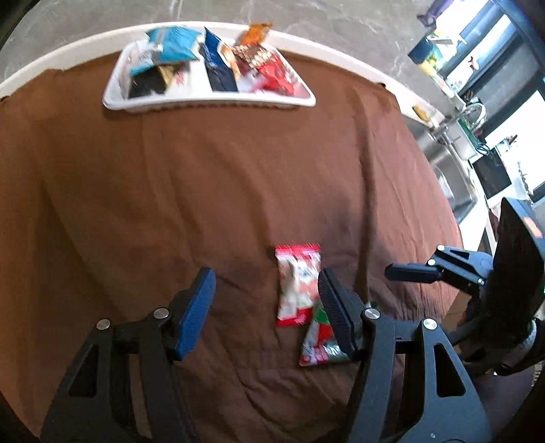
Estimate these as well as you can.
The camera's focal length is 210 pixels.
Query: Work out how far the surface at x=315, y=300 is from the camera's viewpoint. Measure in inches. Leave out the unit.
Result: 6.7
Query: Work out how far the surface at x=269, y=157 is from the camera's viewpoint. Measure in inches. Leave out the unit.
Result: 8.8
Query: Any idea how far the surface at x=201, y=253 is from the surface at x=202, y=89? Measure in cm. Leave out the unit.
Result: 18.6
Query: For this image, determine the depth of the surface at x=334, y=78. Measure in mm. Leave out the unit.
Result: 383
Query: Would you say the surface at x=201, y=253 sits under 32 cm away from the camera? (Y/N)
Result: Y
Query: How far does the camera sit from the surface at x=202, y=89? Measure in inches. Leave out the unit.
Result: 8.1
